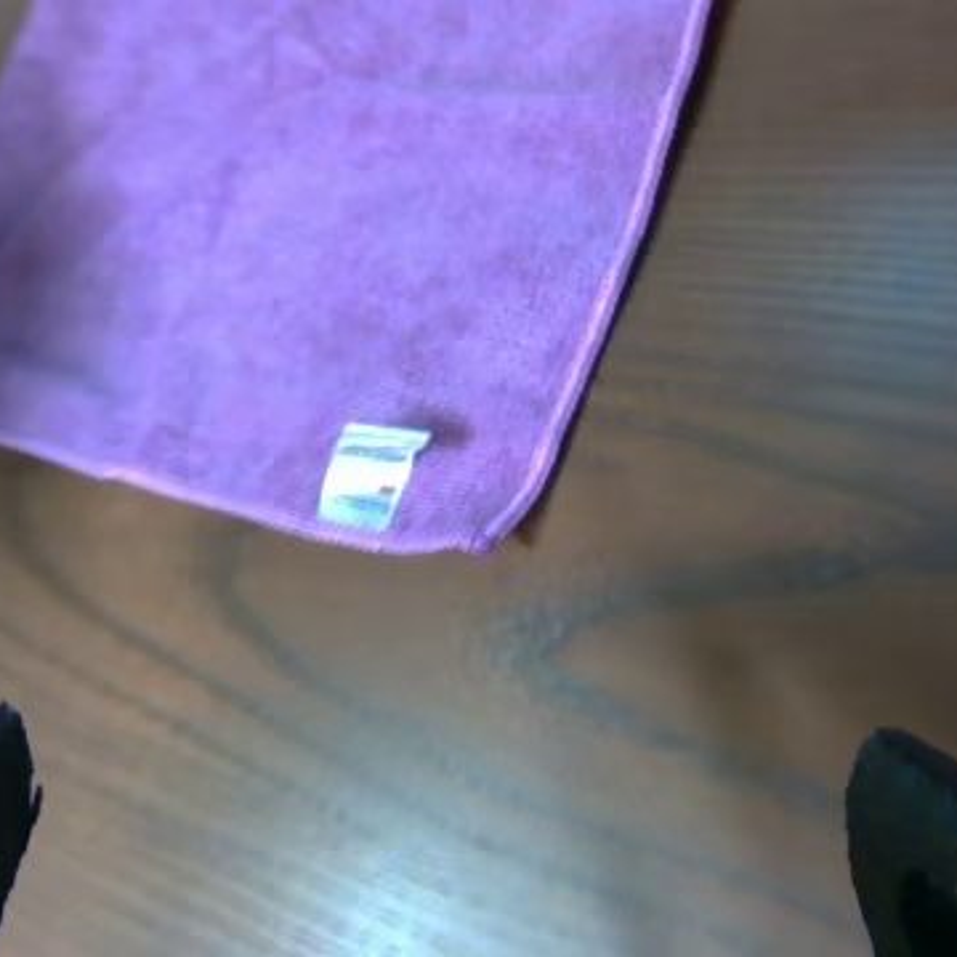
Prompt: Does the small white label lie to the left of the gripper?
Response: yes

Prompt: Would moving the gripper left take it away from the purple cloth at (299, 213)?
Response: no

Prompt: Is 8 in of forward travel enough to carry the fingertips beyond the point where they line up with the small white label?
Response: yes

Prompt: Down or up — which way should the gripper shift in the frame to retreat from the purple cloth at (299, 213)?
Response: down

